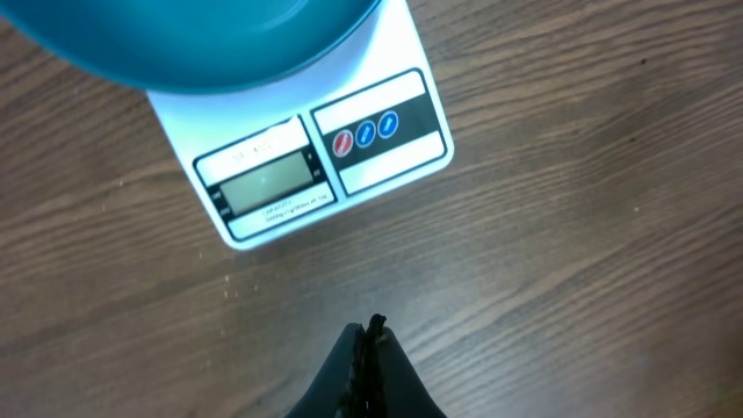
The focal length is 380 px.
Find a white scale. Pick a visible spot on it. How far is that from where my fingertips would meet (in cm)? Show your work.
Where the fingertips would meet: at (369, 343), depth ≈ 9.5 cm
White scale: at (295, 146), depth ≈ 21.7 cm
Ahead = object depth - fingertip depth = 21.7 - 9.5 = 12.2 cm
Right of the fingertips ≈ -4.4 cm
Down from the fingertips ≈ -7.0 cm
Distance = √(ahead² + right² + down²) = √(12.2² + (-4.4)² + (-7.0)²) = 14.7 cm
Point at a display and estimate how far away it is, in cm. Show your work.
Pixel: (282, 178)
Edges: (227, 200), (307, 166)
Size in the image = √((307 - 227)² + (200 - 166)²) = 87 px
Physical size ≈ 5.1 cm
Depth = focal length × physical size / size in the image = 380 × 5.1 / 87 = 22.3 cm
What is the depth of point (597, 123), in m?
0.251
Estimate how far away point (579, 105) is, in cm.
24.8
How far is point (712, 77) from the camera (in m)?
0.253
